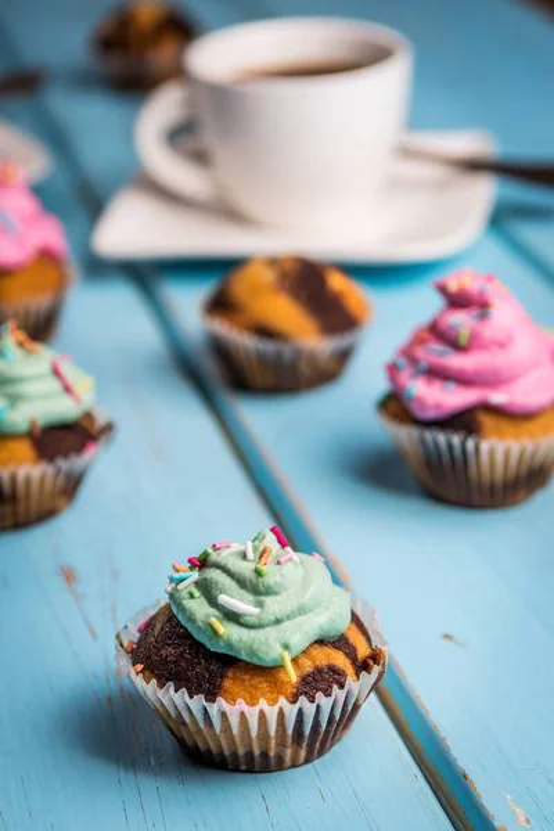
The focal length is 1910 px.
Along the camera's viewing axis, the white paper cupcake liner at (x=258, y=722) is 0.498 m out.
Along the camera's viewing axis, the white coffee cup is 0.724 m out.
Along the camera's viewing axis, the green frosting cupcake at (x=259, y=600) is 0.500 m out.
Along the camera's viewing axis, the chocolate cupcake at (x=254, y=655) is 0.494 m out.
